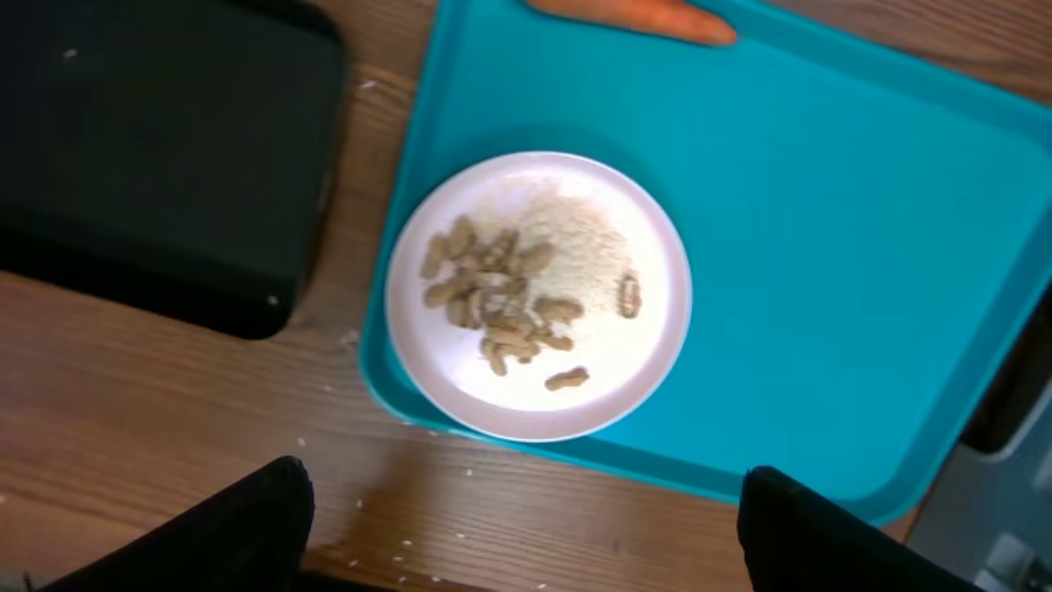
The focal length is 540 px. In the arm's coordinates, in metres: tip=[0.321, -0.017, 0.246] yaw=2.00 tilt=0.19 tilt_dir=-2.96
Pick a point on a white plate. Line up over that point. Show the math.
White plate: at (505, 405)
Going straight down, the gripper lands at: (508, 248)
Offset right in the image ≈ -0.003 m
Offset up in the image ≈ -0.109 m
Image right, in the arm's axes = (cos(yaw), sin(yaw)) = (cos(2.00), sin(2.00)) = (-0.416, 0.909)
Image up, in the arm's axes = (-sin(yaw), cos(yaw)) = (-0.909, -0.416)
Move = offset right · image right + offset up · image up = -0.003 · (-0.416, 0.909) + (-0.109) · (-0.909, -0.416) = (0.100, 0.043) m
New position = tip + move = (0.321, -0.017) + (0.100, 0.043) = (0.421, 0.026) m
Distance to move = √(0.100² + 0.043²) = 0.109 m
Lined up before moving (within 0.02 m)? 0.109 ≥ 0.02, so no
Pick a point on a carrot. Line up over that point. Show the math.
Carrot: at (714, 32)
Going straight down, the gripper lands at: (508, 248)
Offset right in the image ≈ 0.112 m
Offset up in the image ≈ 0.122 m
Image right, in the arm's axes = (cos(yaw), sin(yaw)) = (cos(2.00), sin(2.00)) = (-0.416, 0.909)
Image up, in the arm's axes = (-sin(yaw), cos(yaw)) = (-0.909, -0.416)
Move = offset right · image right + offset up · image up = 0.112 · (-0.416, 0.909) + 0.122 · (-0.909, -0.416) = (-0.157, 0.051) m
New position = tip + move = (0.321, -0.017) + (-0.157, 0.051) = (0.164, 0.034) m
Distance to move = √((-0.157)² + 0.051²) = 0.165 m
Lined up before moving (within 0.02 m)? 0.165 ≥ 0.02, so no
